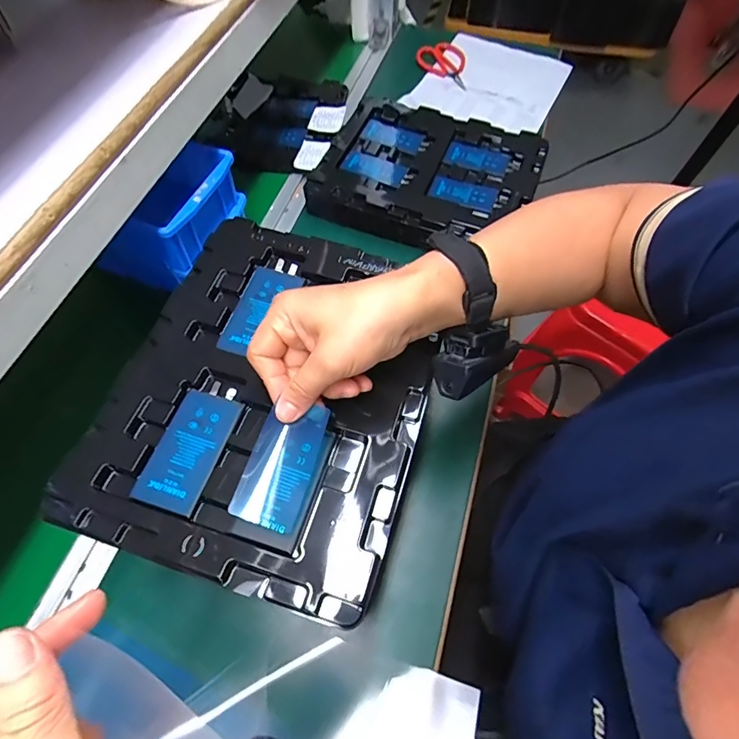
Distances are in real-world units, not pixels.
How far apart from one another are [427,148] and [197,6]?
31.4cm

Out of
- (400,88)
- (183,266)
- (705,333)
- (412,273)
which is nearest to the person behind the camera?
(705,333)

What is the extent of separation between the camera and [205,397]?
1.094 feet

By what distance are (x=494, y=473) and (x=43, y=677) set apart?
45.4 centimetres

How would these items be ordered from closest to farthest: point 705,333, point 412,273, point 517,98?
point 705,333 < point 412,273 < point 517,98

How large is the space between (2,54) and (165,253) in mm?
197

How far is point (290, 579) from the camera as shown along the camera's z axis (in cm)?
27.5

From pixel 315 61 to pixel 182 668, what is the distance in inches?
37.94

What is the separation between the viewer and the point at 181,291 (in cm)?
36.7

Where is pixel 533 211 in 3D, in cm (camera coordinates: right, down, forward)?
(12.0, -11.6, 33.1)

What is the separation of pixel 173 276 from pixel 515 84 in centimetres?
62.7

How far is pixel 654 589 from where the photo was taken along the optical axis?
215 millimetres

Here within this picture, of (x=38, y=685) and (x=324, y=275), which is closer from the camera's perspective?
(x=38, y=685)

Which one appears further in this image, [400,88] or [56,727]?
[400,88]

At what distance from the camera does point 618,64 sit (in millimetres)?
1831

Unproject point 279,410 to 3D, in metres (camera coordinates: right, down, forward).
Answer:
(-0.059, 0.027, 0.296)

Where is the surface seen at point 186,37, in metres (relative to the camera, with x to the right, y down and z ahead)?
(-0.166, -0.301, 0.411)

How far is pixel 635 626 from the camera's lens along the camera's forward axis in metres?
0.208

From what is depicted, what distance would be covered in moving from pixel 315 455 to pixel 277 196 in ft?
1.460

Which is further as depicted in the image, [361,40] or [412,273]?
[361,40]

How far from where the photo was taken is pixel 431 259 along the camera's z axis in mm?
296

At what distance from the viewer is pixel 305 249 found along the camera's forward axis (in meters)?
0.393

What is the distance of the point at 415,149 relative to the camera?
0.620 m
